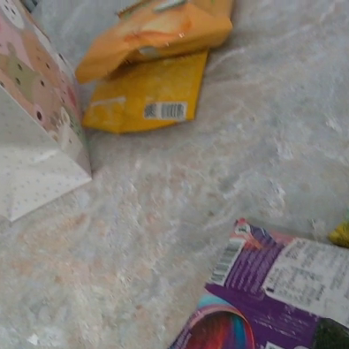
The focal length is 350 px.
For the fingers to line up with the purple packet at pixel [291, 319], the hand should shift 8.0 cm to the right.
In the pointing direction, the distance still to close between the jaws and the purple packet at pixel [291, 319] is 7.1 cm.
